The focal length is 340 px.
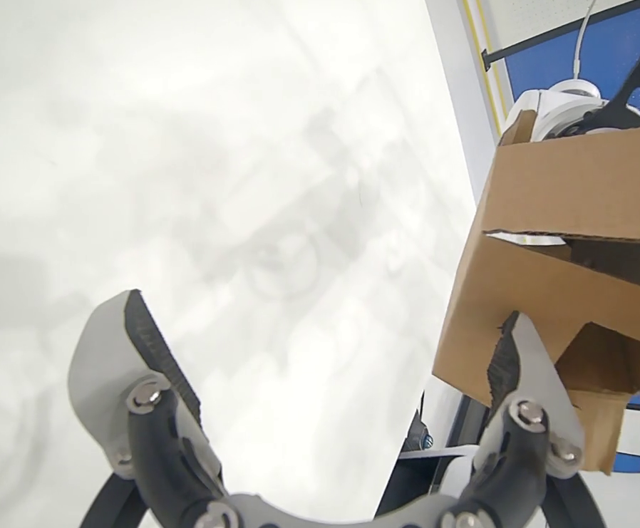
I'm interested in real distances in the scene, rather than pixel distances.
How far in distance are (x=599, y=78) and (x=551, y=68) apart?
33.4 centimetres

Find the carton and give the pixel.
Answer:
(623, 240)

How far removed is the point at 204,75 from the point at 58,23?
8.6 centimetres

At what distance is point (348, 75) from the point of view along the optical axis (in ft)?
1.24

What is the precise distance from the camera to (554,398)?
82mm

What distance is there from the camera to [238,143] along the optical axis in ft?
0.88

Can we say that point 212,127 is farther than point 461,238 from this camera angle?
No

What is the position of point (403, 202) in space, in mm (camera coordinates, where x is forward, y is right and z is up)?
(455, 110, 81)

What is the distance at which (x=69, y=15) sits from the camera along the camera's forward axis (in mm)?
191

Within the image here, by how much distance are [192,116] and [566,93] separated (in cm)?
32.0

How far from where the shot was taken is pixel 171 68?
9.22 inches

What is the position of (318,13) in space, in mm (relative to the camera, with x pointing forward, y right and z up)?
(346, -1, 241)

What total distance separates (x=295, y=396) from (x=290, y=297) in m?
0.09

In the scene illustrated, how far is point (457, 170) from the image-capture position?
0.61 meters

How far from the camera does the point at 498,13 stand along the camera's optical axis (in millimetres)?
2440

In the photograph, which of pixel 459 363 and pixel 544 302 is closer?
pixel 544 302

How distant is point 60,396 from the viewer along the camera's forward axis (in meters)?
0.17

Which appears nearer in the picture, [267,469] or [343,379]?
[267,469]
